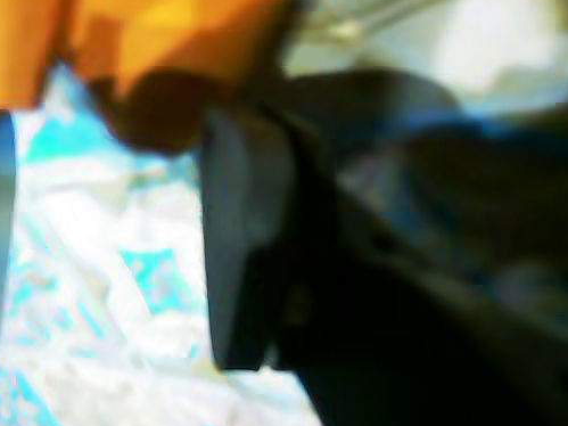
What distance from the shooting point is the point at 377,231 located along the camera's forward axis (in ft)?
0.296

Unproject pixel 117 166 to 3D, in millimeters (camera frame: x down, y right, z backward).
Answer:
(-13, -47, -169)

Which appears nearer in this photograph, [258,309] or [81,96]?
[258,309]

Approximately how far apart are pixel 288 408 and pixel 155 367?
2.17 inches

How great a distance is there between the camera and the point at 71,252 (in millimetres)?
206

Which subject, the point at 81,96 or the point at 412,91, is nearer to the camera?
the point at 412,91

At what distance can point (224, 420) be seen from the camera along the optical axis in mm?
219

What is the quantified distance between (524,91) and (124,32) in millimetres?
77

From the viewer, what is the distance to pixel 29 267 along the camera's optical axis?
22.6 centimetres

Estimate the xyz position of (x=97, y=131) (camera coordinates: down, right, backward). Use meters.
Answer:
(-0.023, -0.051, -0.163)

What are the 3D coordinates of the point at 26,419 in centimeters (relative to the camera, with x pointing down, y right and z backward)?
(11.6, -14.2, -32.4)

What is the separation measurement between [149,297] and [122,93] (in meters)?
0.079

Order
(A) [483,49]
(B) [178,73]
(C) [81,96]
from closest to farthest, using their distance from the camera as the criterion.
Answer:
1. (A) [483,49]
2. (B) [178,73]
3. (C) [81,96]

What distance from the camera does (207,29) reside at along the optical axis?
0.122m

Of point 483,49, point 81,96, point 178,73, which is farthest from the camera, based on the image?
point 81,96

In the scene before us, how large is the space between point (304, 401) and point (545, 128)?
10.7 cm

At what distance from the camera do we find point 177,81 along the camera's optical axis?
133mm

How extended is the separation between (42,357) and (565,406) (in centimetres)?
24.7

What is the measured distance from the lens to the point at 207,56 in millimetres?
126

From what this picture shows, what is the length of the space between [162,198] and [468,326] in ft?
0.357

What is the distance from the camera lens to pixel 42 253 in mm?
216

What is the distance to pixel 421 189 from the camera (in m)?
0.130
